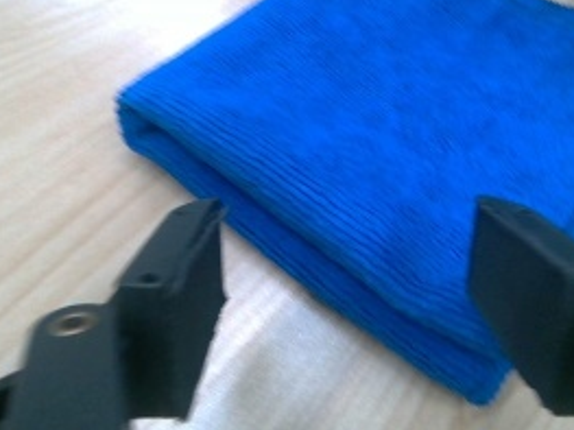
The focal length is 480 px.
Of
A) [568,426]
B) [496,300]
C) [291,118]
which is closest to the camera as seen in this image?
[496,300]

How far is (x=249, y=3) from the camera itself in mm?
218

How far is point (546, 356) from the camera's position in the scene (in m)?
0.074

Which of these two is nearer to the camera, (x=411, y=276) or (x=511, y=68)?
(x=411, y=276)

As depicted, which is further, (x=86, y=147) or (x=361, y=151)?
(x=86, y=147)

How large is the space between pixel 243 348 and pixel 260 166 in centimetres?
5.3

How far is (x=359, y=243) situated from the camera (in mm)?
134

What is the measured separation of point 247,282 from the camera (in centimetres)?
14.8

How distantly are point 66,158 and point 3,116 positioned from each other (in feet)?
0.121

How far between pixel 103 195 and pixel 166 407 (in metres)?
0.109

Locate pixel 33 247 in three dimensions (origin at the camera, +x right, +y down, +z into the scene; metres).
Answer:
(-0.083, 0.011, 0.157)

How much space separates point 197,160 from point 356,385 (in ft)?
0.275

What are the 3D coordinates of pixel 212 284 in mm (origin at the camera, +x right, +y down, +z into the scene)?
(-14, 13, 90)

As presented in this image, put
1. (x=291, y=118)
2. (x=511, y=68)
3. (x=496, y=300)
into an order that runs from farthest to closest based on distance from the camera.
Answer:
1. (x=511, y=68)
2. (x=291, y=118)
3. (x=496, y=300)

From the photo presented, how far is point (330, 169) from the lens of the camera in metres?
0.144

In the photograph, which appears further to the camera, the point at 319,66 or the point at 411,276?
the point at 319,66

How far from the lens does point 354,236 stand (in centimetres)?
13.5

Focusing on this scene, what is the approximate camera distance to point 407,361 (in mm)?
134

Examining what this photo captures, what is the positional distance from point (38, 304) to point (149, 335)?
0.094 m

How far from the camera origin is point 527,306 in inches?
3.13

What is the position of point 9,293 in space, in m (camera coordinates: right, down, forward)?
(-0.086, 0.024, 0.149)

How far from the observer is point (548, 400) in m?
0.074

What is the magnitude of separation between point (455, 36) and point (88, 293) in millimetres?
159
